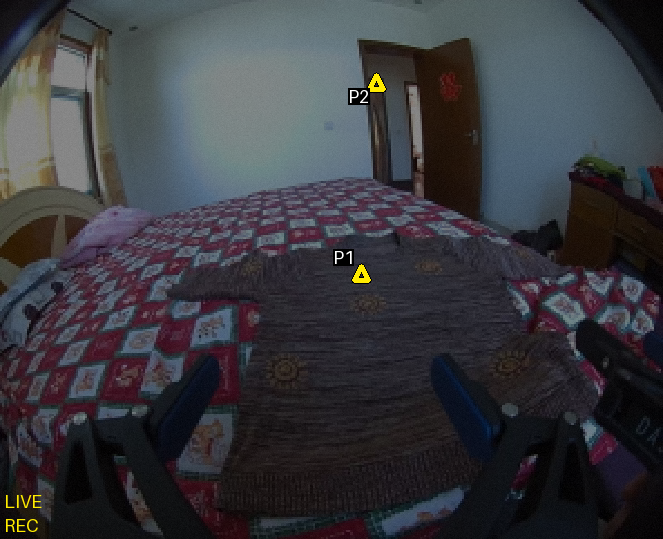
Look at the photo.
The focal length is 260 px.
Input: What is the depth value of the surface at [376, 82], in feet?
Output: About 10.7 feet
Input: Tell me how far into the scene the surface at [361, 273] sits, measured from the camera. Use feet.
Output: About 1.5 feet
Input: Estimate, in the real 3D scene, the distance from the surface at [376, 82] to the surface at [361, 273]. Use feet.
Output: About 14.7 feet
